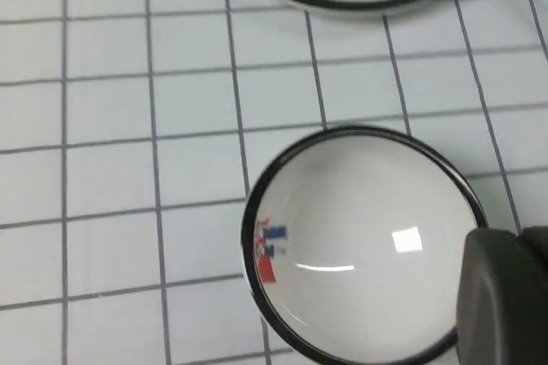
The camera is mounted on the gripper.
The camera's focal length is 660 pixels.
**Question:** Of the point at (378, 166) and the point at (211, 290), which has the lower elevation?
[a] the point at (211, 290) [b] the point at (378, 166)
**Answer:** [a]

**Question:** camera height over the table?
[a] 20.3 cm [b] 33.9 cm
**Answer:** [b]

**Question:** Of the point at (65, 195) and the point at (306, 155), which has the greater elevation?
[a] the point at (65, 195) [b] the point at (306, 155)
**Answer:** [b]

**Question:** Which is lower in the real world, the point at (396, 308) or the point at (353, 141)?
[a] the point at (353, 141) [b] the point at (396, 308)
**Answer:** [b]

